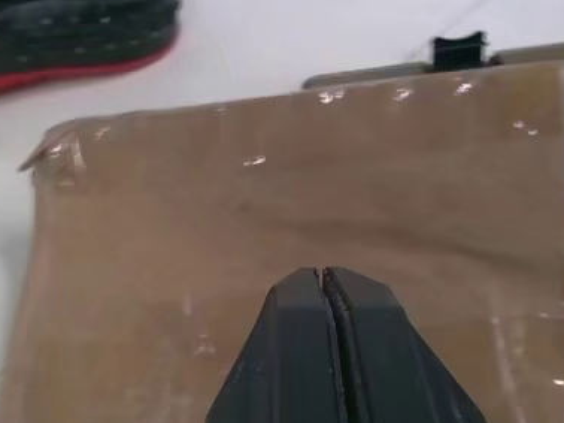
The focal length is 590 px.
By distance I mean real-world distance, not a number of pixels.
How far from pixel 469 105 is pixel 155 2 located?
238 mm

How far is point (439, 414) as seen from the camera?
2.46 inches

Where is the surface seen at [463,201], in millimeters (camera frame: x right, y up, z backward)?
(59, 3, -194)

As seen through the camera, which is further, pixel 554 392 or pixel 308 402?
pixel 554 392

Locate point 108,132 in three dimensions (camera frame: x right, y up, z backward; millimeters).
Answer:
(-67, 30, -227)

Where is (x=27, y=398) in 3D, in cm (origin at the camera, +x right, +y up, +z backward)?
(-9.2, -6.8, -20.8)

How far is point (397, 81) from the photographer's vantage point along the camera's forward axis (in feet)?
0.654

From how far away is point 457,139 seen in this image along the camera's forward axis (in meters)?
0.197

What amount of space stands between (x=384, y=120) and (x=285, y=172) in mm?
38

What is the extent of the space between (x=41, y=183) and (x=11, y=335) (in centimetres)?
6.2

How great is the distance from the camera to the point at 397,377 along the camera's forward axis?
0.215 ft

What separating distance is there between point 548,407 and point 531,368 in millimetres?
12

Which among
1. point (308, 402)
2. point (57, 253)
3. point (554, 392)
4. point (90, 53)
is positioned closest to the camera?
point (308, 402)

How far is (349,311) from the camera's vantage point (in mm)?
75

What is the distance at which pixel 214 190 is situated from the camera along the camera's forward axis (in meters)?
0.216

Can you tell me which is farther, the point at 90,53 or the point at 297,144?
the point at 90,53

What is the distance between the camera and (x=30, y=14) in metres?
0.327

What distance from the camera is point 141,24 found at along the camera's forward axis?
1.184 feet

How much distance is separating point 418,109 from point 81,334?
144 millimetres

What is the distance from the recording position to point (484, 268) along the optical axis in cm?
19.1

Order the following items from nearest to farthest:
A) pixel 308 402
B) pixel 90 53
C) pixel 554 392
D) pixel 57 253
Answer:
1. pixel 308 402
2. pixel 554 392
3. pixel 57 253
4. pixel 90 53

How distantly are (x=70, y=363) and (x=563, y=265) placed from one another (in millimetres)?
172
